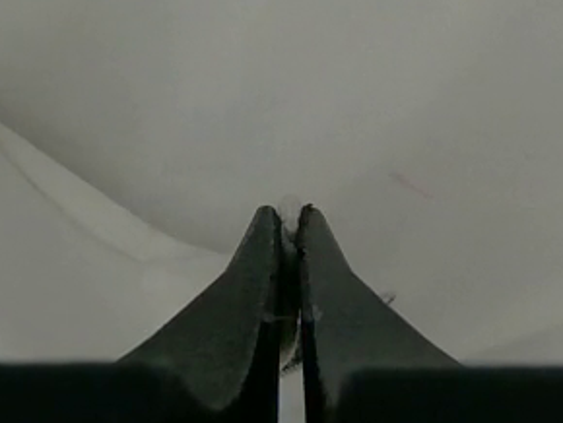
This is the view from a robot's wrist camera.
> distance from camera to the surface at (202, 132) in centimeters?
22.8
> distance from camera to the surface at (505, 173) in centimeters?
24.6
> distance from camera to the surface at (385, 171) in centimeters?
23.8
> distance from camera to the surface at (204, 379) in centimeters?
7.6
